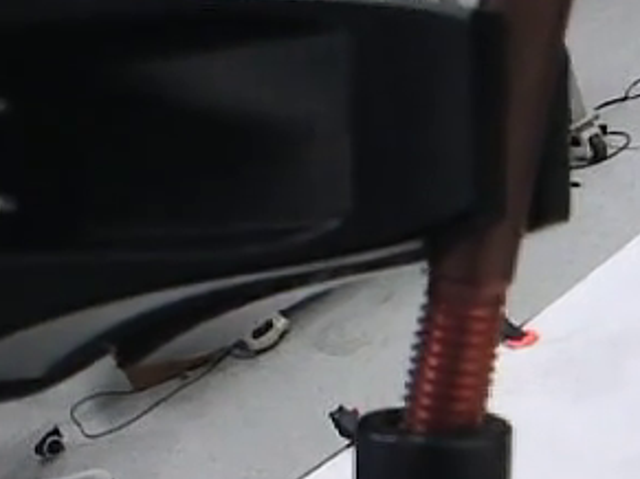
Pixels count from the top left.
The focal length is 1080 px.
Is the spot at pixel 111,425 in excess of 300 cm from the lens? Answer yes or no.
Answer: No.
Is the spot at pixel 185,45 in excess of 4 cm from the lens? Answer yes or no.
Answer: Yes.
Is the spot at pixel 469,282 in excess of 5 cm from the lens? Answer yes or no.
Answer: Yes.
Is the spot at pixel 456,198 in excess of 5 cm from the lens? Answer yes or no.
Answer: Yes.
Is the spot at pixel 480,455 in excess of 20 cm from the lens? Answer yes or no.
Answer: No.
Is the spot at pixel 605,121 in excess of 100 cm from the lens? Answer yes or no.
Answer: Yes.
